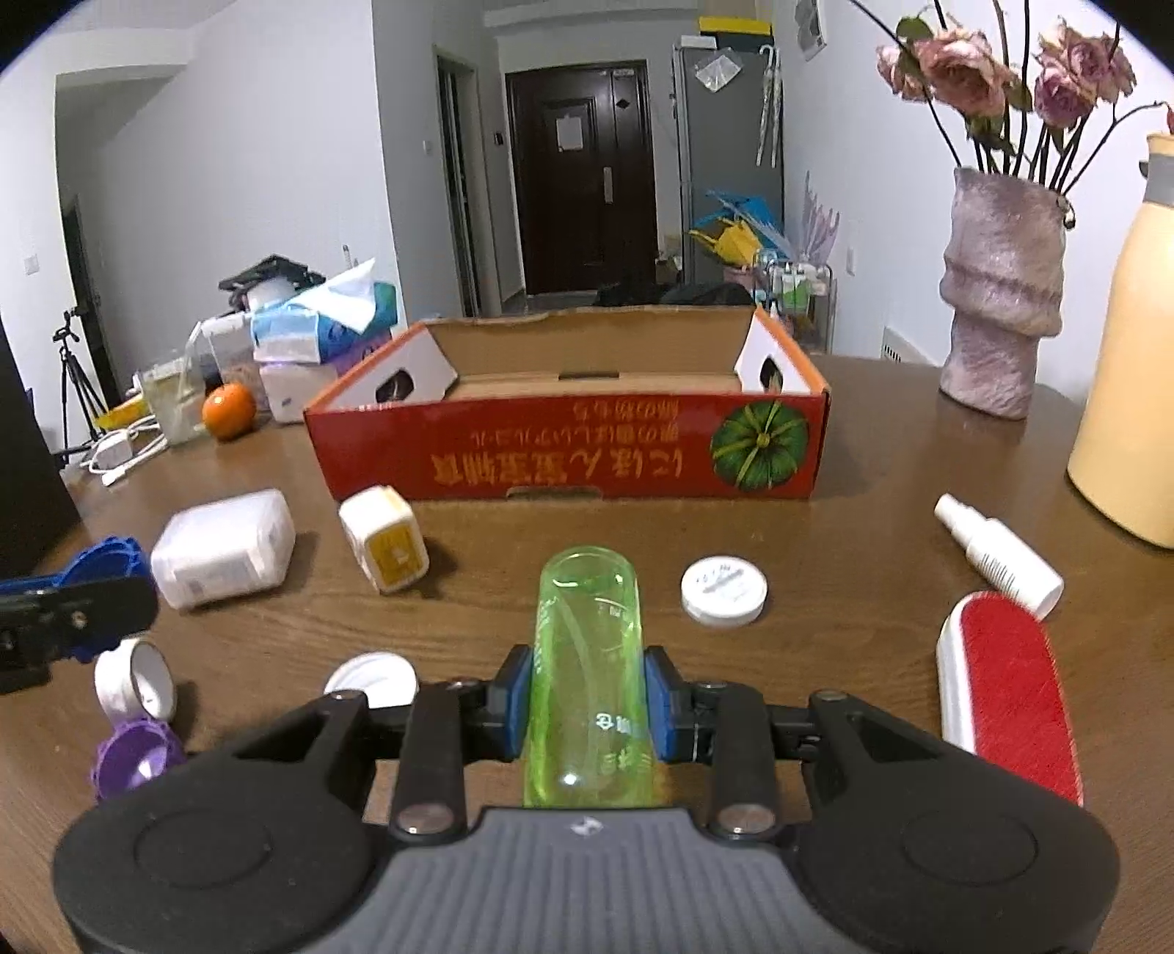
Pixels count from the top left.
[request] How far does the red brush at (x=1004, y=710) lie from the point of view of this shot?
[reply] 14.9 cm
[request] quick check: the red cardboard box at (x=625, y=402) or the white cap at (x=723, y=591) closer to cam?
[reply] The white cap
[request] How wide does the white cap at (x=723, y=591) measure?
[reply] 4.0 cm
